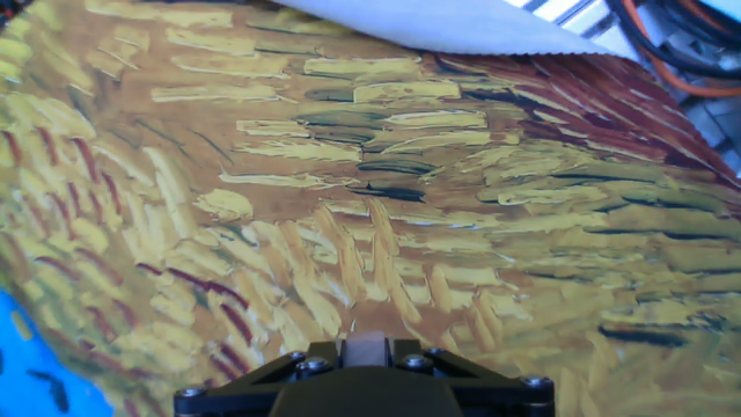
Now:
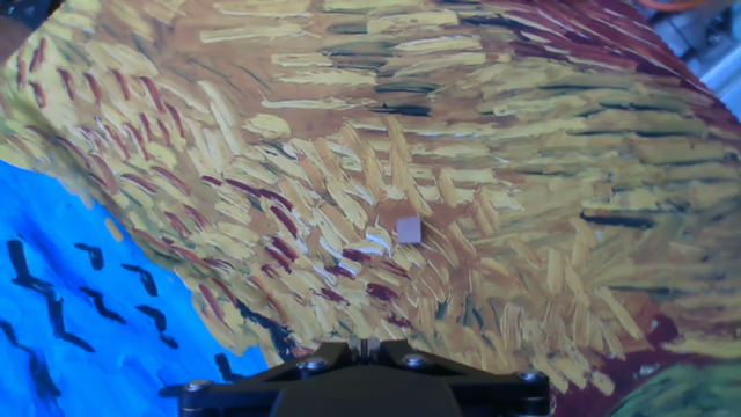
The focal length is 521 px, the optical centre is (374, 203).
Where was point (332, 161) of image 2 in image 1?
[302, 251]
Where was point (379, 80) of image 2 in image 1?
[363, 156]
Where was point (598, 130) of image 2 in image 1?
[620, 228]
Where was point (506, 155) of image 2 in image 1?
[512, 253]
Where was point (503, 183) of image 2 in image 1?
[507, 286]
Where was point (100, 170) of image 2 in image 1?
[9, 251]
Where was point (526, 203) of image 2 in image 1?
[534, 311]
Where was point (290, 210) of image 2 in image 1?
[244, 309]
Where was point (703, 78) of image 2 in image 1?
[739, 173]
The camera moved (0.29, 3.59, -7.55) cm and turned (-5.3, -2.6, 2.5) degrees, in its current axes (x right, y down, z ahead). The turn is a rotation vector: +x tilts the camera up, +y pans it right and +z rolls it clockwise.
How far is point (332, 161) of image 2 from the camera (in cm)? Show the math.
Same point in image 1: (302, 251)
Lens distortion: small
Without the rotation = (302, 251) rotated by (5.3, 2.6, -2.5) degrees = (327, 205)
Shift in y = 205 - 161 = 44 px
Pixels from centre = 205 - 203 = 2 px
Depth = (focal length * move down - pixels from centre * move ahead) / shift = (521 * 3.59 - 2 * (-7.55)) / 44 = (1870.39 - (-15.1)) / 44 = 1885.49 / 44 = 42.9 cm
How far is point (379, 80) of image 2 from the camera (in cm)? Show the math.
Same point in image 1: (363, 156)
Lens distortion: small
Without the rotation = (363, 156) rotated by (5.3, 2.6, -2.5) degrees = (384, 107)
Shift in y = 107 - 80 = 27 px
Pixels from centre = 107 - 203 = -96 px
Depth = (focal length * move down - pixels from centre * move ahead) / shift = (521 * 3.59 - (-96) * (-7.55)) / 27 = (1870.39 - 724.8) / 27 = 1145.59 / 27 = 42.4 cm
